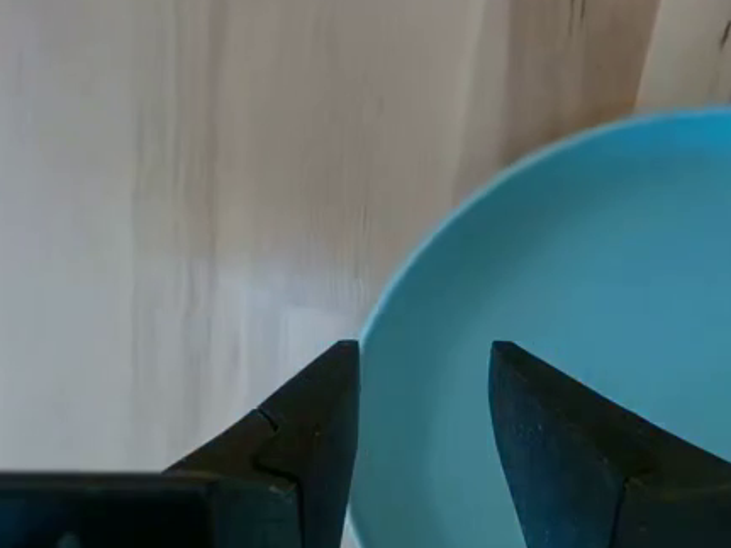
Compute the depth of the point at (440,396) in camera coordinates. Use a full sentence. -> The camera sees the point at (440,396) at a depth of 16.4 centimetres.
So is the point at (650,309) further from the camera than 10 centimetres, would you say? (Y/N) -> Y
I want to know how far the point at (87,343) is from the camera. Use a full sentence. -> The camera is separated from the point at (87,343) by 16.8 centimetres.
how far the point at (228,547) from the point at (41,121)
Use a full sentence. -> The distance from the point at (228,547) to the point at (41,121) is 15.0 centimetres.
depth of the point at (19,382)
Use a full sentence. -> The z-distance from the camera to the point at (19,382) is 17.2 centimetres.
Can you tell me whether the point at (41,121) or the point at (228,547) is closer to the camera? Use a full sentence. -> Of the two, the point at (41,121) and the point at (228,547), the one nearest the camera is the point at (228,547).
